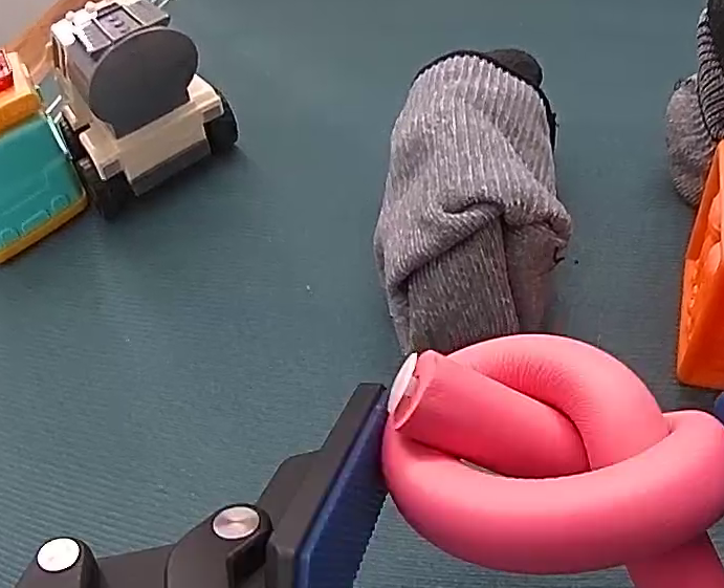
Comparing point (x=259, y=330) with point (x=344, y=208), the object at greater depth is point (x=344, y=208).
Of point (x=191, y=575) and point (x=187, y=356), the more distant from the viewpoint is point (x=187, y=356).
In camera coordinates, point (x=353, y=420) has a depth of 110 millimeters.
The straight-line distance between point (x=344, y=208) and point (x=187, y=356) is 81 millimeters.
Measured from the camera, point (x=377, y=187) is 245 millimeters away.
